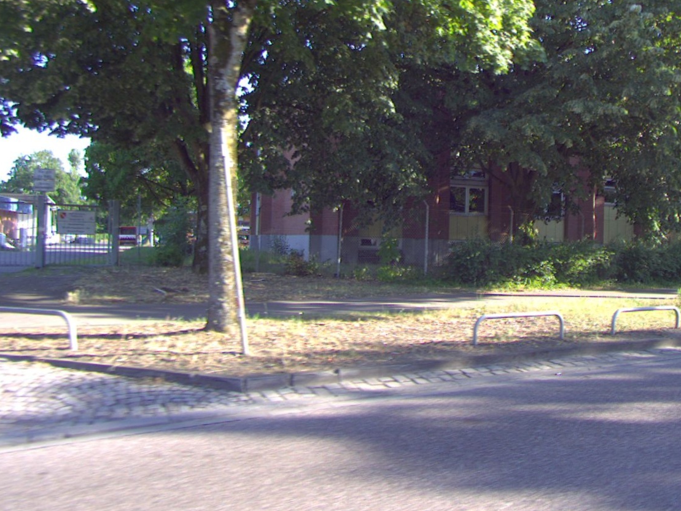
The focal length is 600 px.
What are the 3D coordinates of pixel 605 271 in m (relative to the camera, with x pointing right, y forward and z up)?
(8.33, 18.45, -0.47)

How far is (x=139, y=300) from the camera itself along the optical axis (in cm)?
1146

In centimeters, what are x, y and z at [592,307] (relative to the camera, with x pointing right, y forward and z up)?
(484, 1134, -96)

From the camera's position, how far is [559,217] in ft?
107

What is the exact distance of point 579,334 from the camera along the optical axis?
8.28 metres

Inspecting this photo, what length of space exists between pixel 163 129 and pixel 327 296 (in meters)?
5.26

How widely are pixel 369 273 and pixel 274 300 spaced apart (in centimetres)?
605

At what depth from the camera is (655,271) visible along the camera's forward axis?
19.1m

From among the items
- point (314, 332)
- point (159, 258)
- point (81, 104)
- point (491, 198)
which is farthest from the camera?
point (491, 198)

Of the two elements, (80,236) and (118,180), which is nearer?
(80,236)

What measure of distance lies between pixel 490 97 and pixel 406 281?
6.24m

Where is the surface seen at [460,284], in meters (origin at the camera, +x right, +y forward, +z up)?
(3.08, 15.30, -0.70)

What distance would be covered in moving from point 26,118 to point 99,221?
4.44 meters

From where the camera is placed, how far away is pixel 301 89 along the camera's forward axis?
15.2m

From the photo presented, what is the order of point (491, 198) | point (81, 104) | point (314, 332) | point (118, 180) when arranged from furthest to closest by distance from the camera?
point (118, 180), point (491, 198), point (81, 104), point (314, 332)

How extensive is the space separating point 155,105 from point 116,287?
6005 mm

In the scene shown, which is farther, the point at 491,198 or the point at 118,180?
the point at 118,180

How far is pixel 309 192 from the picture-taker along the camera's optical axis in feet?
57.8

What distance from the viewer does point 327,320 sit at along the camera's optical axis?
9.10m

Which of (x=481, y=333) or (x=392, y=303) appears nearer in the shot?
(x=481, y=333)

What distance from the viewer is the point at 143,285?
42.9 feet

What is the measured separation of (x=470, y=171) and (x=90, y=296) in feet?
75.8

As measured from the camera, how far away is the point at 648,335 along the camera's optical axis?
8.61 m
